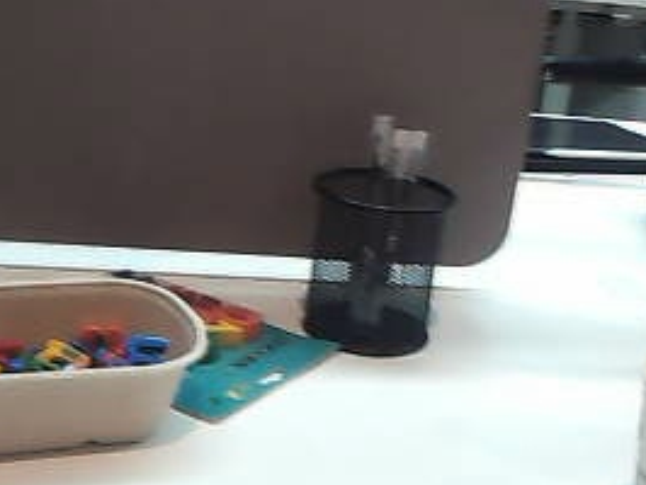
How far away does point 299,389 sit from the point where this was shot (centimeters)? Reply in plain English.
=> That's 63.3 cm.
Camera distance of point 307,32 (centimeters)? Reply in plain English.
=> Roughly 72.6 cm from the viewpoint.
the depth at point 370,338 (centimeters)? Reply in plain English.
=> Its depth is about 69.5 cm.
How far away does point 57,466 sit from the point where this was shot (centimeters)? Reply in plain English.
=> Its depth is about 52.7 cm.
